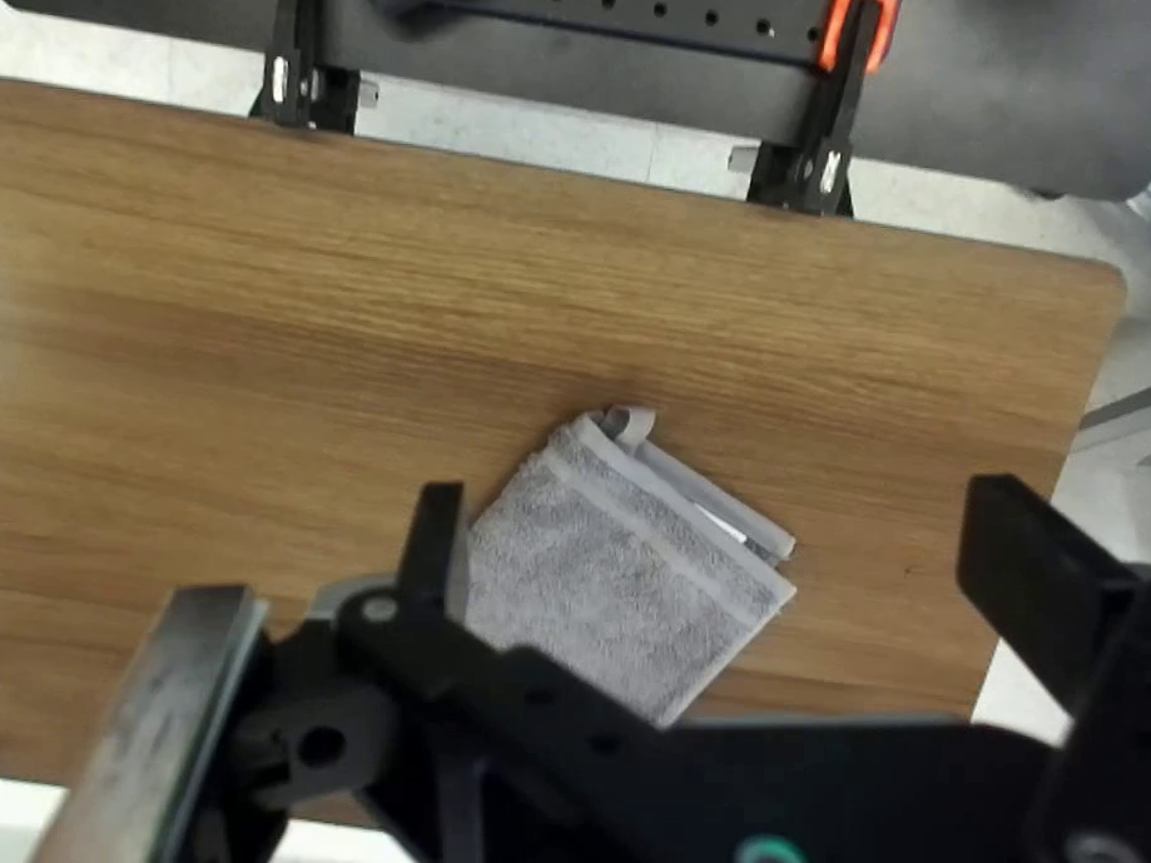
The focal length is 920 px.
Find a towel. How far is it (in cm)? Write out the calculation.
Position in the image: (614, 575)
Opposite edges: (512, 476), (723, 668)
Span in pixels = sqrt((723 - 512)^2 + (668 - 476)^2) = 285 px
Real span: about 17.5 cm
Distance from the camera = focal length * real span / span in pixels = 920 * 17.5 / 285 = 56.5 cm
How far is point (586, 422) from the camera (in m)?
0.521
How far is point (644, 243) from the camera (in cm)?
49.8
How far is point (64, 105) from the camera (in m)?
0.479
